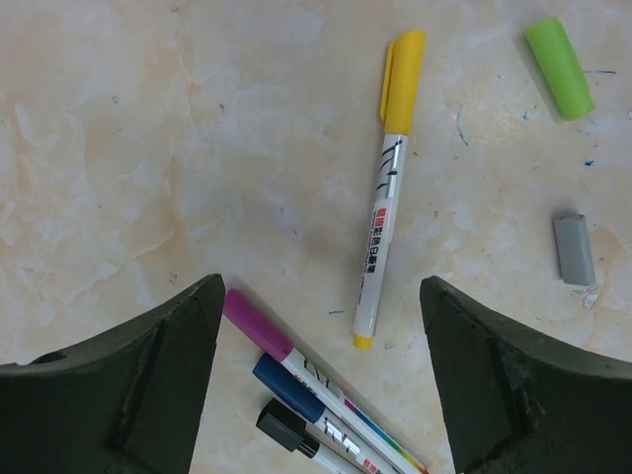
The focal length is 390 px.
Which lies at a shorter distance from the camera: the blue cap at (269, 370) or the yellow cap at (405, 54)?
The yellow cap.
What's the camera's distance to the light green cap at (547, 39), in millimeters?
152 mm.
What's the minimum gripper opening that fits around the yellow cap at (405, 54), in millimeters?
14 mm.
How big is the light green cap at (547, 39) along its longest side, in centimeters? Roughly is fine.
4 cm.
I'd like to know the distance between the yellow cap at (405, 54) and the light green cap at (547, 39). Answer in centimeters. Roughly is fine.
6 cm.
